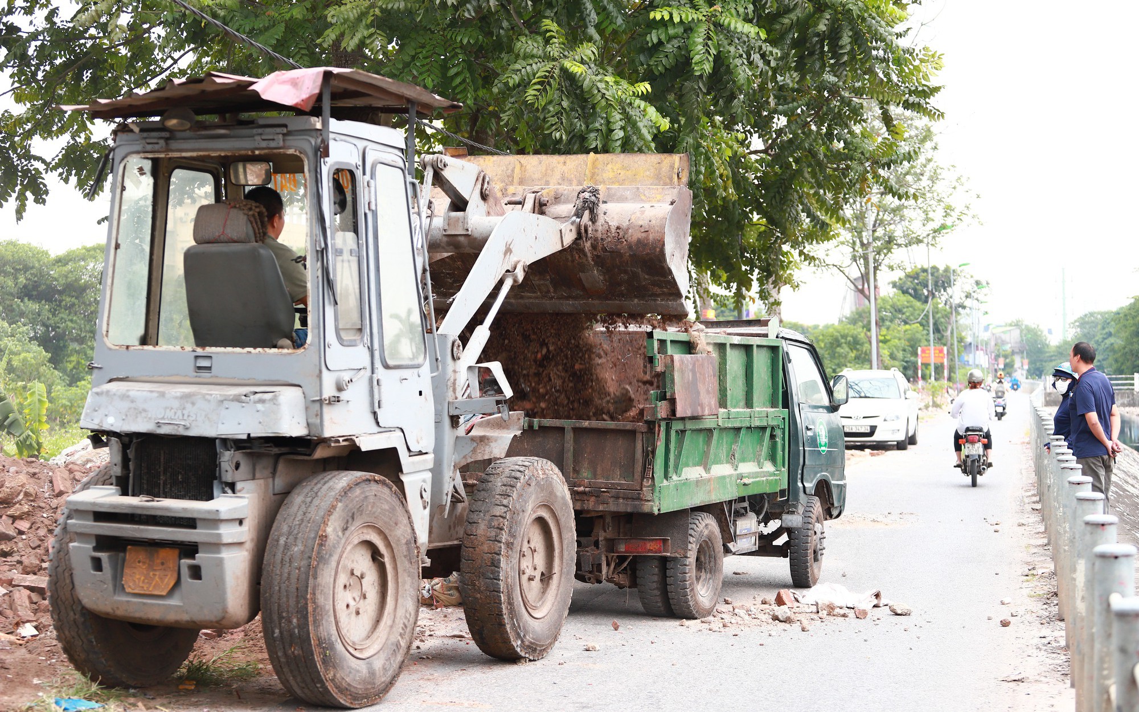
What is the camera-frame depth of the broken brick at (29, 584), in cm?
789.1
